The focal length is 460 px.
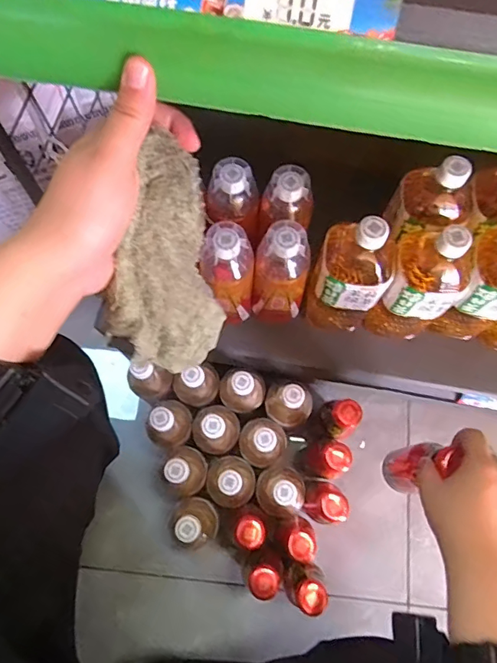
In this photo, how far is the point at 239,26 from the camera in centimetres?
22.4

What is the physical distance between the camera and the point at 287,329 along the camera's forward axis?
0.653 metres

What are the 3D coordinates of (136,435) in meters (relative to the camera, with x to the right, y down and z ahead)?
(-0.178, 0.165, 0.726)

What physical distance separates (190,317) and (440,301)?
31.7 cm

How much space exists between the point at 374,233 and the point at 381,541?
1.712 ft

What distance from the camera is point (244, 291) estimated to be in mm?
577

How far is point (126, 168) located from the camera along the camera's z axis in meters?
0.244

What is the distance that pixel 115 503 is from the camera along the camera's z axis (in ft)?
2.364

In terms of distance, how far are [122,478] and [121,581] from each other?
151 mm

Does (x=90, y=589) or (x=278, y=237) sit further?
(x=90, y=589)

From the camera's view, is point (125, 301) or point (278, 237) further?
point (278, 237)

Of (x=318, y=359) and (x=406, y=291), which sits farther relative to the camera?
(x=318, y=359)

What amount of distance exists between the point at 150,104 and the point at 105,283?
105 mm

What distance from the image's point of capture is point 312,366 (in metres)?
0.655

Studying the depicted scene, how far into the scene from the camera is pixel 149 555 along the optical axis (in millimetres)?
710

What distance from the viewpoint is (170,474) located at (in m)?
0.583

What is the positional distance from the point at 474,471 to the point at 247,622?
450 millimetres

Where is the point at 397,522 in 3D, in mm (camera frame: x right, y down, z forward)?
(238, 305, 732)

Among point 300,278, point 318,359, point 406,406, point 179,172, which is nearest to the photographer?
point 179,172

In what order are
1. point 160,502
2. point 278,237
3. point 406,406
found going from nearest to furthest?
point 278,237 < point 160,502 < point 406,406

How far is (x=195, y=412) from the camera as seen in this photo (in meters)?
0.679

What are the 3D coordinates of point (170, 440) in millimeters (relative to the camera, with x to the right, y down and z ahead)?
(-110, 153, 643)

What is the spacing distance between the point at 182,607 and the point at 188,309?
561 millimetres
